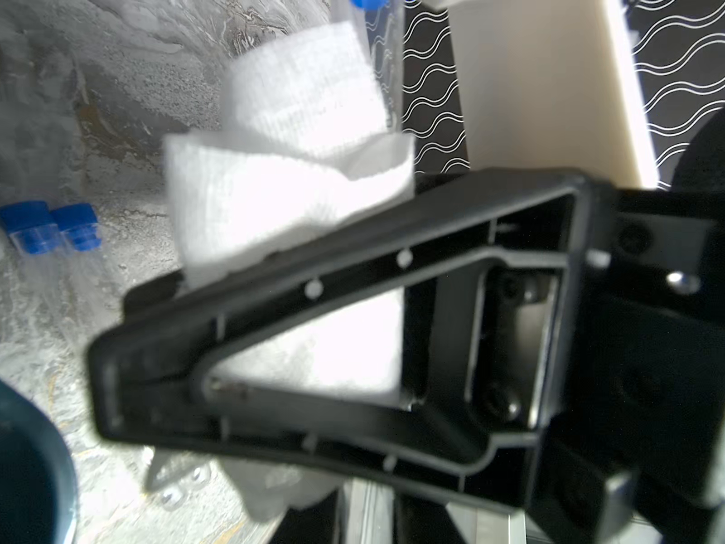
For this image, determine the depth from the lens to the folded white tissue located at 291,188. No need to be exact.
The folded white tissue located at 291,188 has a depth from the camera of 6 centimeters.
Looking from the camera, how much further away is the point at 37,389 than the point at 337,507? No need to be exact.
The point at 37,389 is farther from the camera than the point at 337,507 by 7 centimeters.
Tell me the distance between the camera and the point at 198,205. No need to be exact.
From where the picture was taken, the point at 198,205 is about 6 centimeters away.
